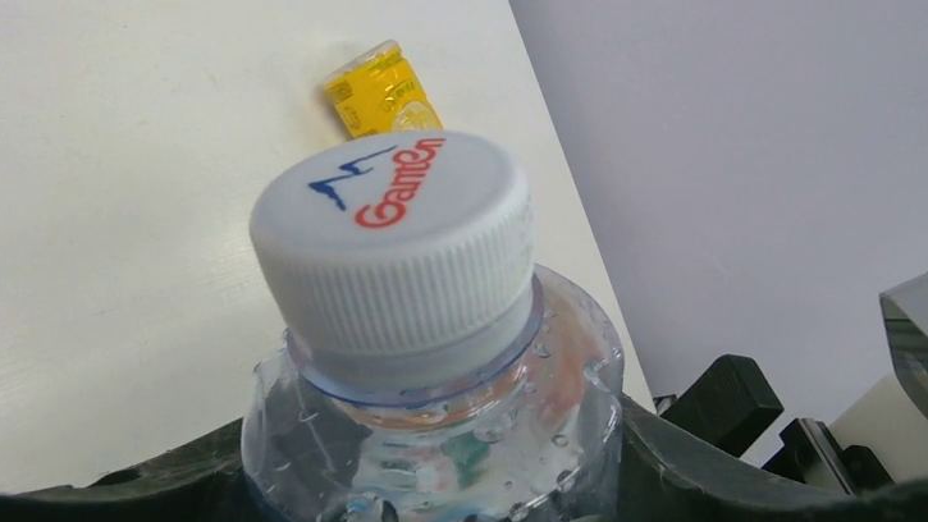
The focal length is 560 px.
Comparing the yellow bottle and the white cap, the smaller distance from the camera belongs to the white cap.
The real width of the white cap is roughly 4 cm.
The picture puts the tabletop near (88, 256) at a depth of 31 cm.
